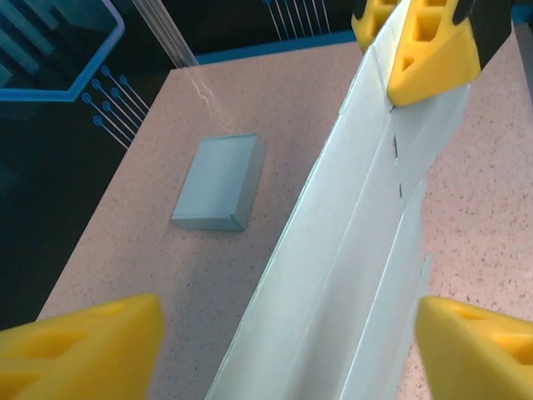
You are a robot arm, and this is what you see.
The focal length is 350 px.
end effector to the box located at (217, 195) axial:
37 cm
end effector lateral offset to the box:
10 cm to the left
